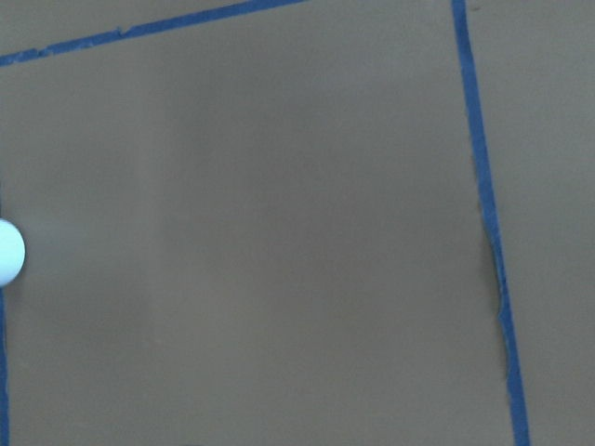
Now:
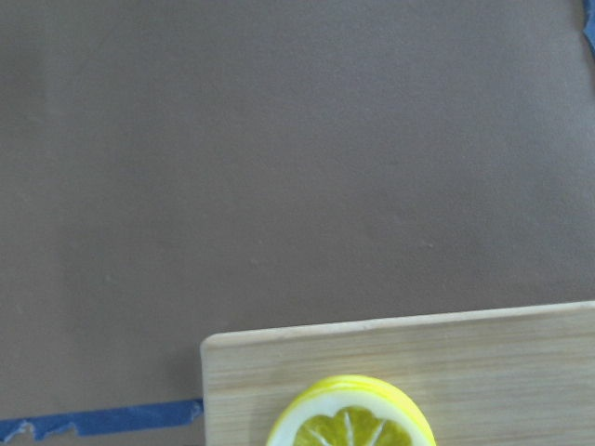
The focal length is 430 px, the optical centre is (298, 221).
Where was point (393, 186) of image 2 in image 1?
[366, 411]
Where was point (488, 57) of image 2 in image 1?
[431, 329]
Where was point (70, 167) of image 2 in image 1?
[169, 380]
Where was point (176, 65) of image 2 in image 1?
[231, 317]
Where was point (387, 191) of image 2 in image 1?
[362, 414]
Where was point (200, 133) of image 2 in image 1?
[247, 365]
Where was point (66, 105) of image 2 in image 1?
[164, 339]
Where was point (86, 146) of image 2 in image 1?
[178, 367]
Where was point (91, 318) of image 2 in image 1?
out of view
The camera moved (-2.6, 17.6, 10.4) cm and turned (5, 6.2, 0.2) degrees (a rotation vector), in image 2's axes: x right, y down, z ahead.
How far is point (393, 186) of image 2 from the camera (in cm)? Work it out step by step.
Match in image 1: (366, 411)
Lens distortion: small
With the camera's turn undone = (366, 411) rotated by (-5, -6.2, -0.2) degrees = (322, 455)
Disparity in y = 455 − 186 = 269 px
Pixels from centre = 455 − 221 = 234 px
Depth = (focal length × move down − pixels from centre × move ahead) / disparity = (430 × 17.6 − 234 × 10.4) / 269 = (7568 − 2433.6) / 269 = 5134.4 / 269 = 19.1 cm
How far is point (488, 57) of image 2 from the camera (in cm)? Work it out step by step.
Match in image 1: (431, 329)
Lens distortion: small
With the camera's turn undone = (431, 329) rotated by (-5, -6.2, -0.2) degrees = (385, 366)
Disparity in y = 366 − 57 = 309 px
Pixels from centre = 366 − 221 = 145 px
Depth = (focal length × move down − pixels from centre × move ahead) / disparity = (430 × 17.6 − 145 × 10.4) / 309 = (7568 − 1508) / 309 = 6060 / 309 = 19.6 cm
